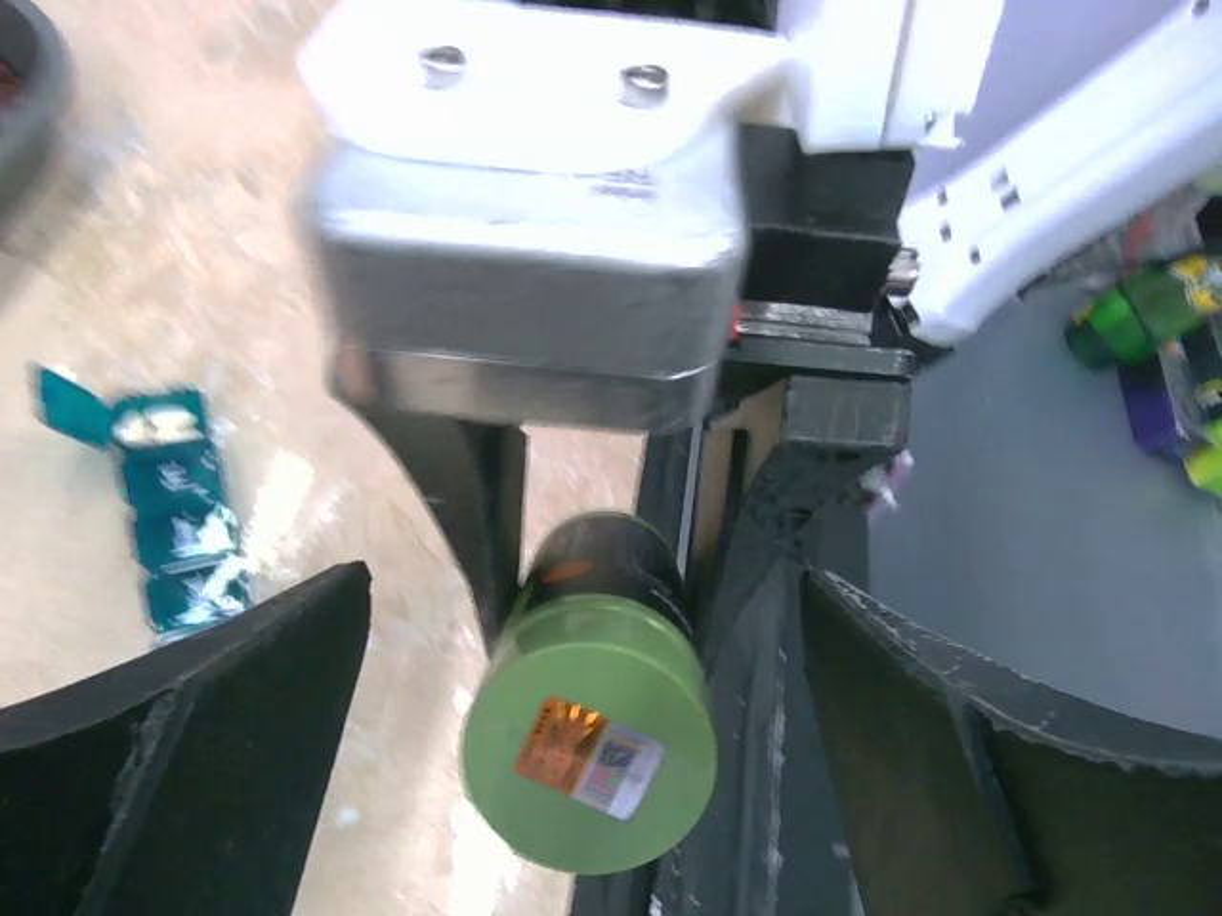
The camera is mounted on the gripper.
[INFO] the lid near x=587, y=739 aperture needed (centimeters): 5.1
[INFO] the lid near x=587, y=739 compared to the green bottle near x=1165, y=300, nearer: lid
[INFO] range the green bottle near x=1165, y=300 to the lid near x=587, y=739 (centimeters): 70.5
